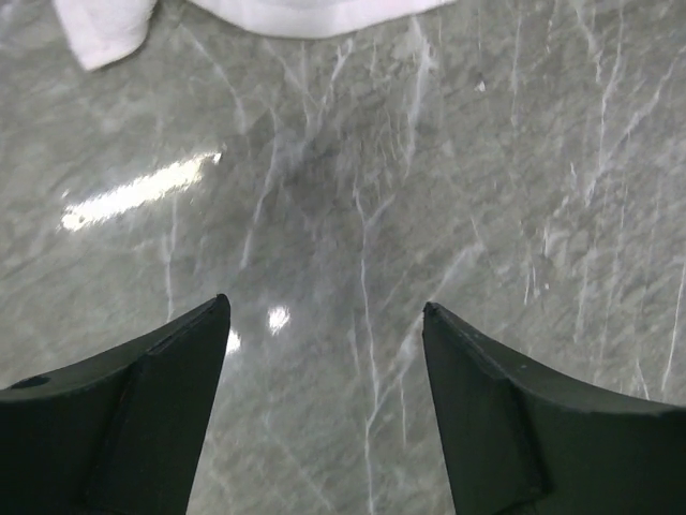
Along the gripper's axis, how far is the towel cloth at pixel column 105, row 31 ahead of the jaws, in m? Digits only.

0.145

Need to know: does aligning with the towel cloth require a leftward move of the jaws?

yes

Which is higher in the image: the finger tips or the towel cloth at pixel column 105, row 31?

the towel cloth at pixel column 105, row 31

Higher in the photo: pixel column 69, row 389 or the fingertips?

the fingertips

